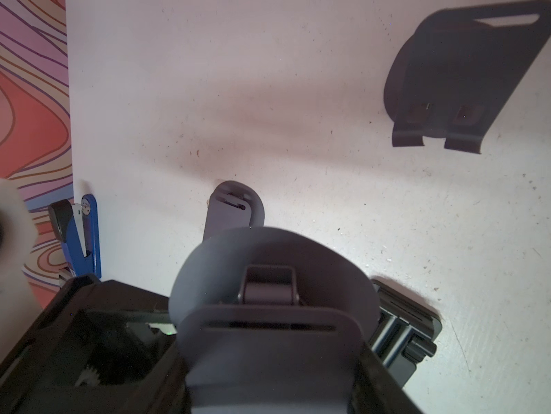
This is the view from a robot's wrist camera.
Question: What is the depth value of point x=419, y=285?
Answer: 22.6 cm.

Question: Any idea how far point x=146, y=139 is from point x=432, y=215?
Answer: 38.1 cm.

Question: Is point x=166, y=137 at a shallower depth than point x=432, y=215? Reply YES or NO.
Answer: NO.

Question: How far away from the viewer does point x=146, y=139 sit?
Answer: 35.1 cm.

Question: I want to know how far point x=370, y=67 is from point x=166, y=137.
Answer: 27.4 cm.

